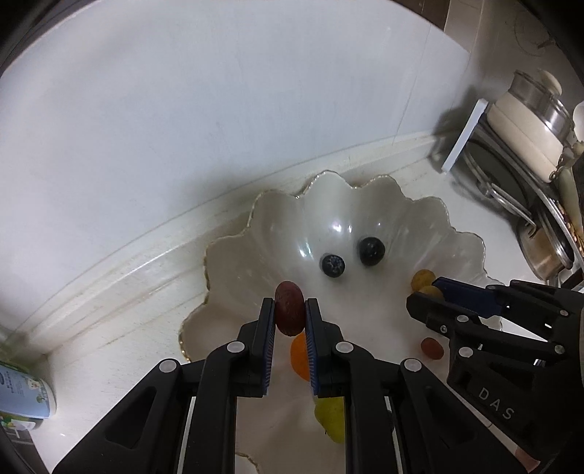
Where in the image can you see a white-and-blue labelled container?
[27, 396]

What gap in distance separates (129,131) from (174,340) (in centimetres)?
18.0

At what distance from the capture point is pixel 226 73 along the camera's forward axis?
105mm

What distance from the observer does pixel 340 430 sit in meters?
0.11

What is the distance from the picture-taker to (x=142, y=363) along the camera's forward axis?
0.16 m

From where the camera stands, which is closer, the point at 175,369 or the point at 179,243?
the point at 175,369

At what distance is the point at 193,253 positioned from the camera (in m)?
0.21

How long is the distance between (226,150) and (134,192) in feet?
0.26

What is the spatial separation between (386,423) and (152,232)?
20.3 cm

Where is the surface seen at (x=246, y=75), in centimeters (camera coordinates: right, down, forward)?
(-2.8, -11.3, 11.4)

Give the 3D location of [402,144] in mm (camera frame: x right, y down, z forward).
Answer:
(170, -155, 281)

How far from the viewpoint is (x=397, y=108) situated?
22.3 cm

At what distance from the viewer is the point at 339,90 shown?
163 millimetres

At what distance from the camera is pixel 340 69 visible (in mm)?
142

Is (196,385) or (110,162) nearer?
(196,385)

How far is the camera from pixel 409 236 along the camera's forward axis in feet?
0.70

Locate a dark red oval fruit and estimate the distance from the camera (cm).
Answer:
(289, 313), 10.9 cm

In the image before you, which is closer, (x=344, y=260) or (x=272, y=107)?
(x=272, y=107)

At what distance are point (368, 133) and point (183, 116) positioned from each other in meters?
0.21
